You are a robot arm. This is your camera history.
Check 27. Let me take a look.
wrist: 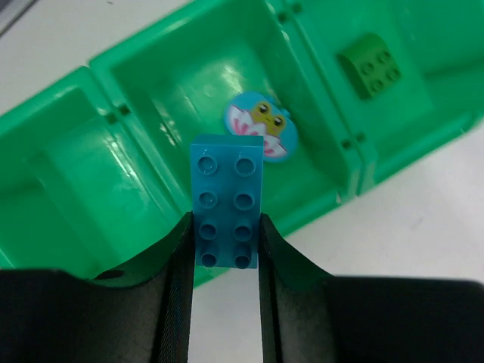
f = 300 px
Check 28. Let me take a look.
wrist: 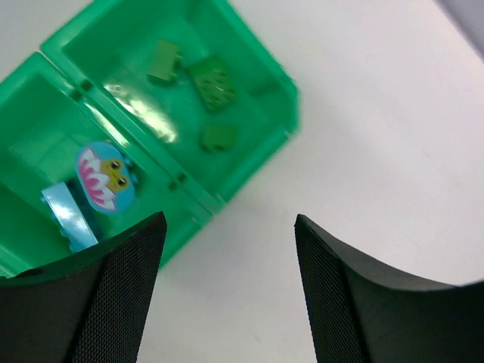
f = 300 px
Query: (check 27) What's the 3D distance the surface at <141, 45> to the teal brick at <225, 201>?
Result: about 0.113m
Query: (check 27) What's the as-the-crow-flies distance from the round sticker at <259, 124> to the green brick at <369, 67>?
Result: about 0.105m
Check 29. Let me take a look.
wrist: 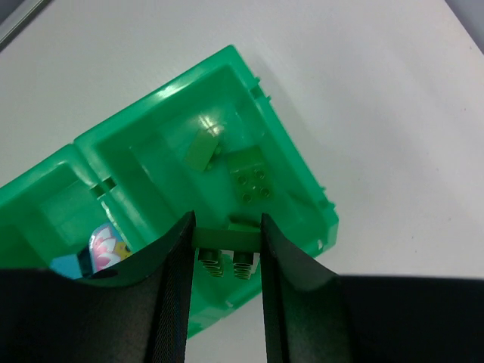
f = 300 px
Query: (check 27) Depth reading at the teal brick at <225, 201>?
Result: about 0.130m
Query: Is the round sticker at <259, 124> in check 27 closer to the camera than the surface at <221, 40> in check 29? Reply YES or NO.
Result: YES
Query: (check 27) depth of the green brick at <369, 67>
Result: about 0.240m
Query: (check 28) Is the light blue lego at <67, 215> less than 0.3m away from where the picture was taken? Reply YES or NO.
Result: YES
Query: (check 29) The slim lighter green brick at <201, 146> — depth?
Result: about 0.250m
